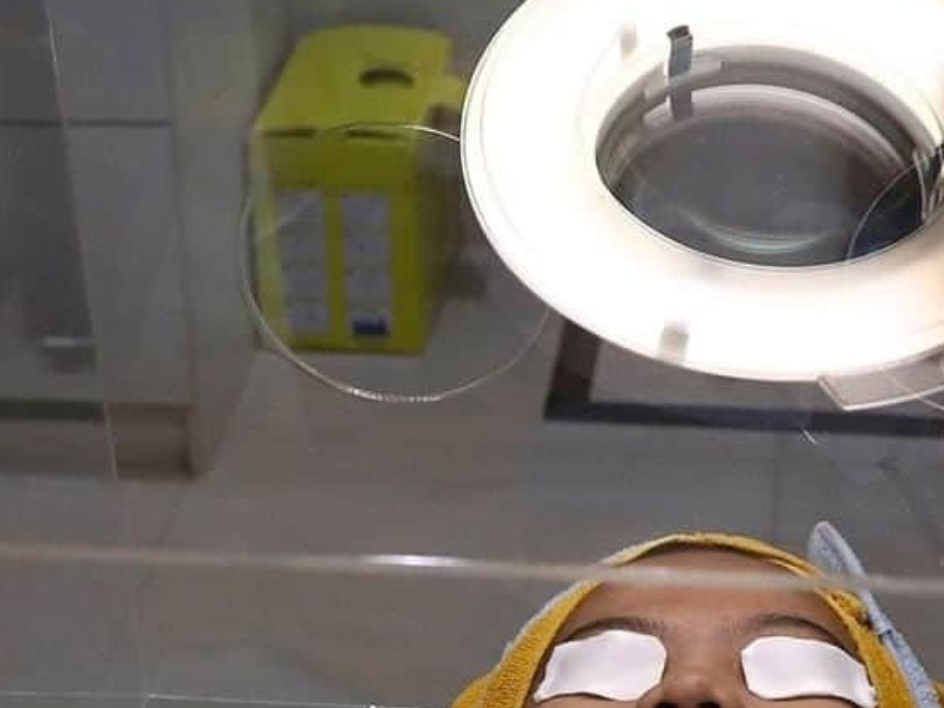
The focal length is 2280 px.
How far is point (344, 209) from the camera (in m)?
1.24
